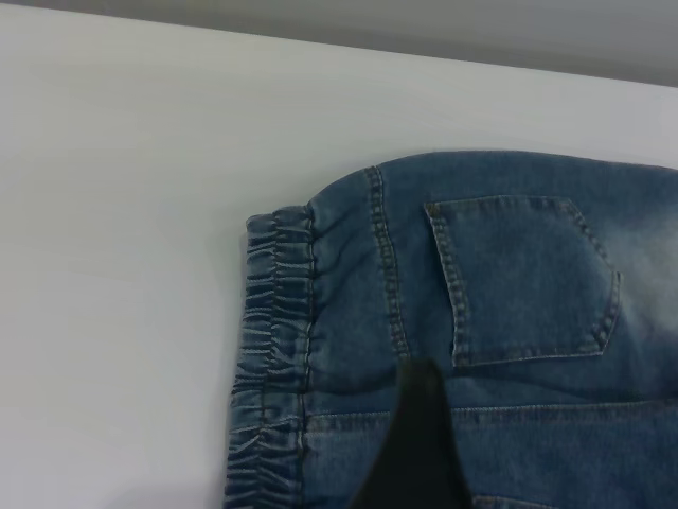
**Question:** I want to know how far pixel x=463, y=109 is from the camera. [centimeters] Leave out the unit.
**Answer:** 51.2

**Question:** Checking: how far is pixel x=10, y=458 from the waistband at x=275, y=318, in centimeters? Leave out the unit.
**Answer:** 16.0

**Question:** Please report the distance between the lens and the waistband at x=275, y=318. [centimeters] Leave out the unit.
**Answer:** 38.9

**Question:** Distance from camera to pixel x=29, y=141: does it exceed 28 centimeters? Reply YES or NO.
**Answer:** YES.

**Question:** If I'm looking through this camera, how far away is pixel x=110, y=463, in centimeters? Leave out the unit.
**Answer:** 35.9

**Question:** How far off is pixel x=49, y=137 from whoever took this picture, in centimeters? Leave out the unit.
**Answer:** 43.6

